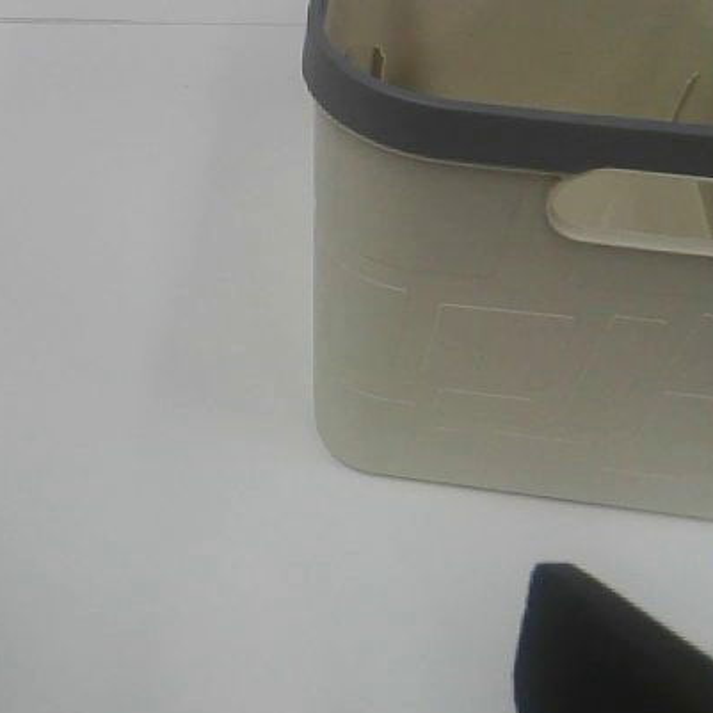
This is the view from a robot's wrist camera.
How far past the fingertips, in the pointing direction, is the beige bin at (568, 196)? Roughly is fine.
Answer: 18 centimetres
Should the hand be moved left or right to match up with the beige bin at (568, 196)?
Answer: right
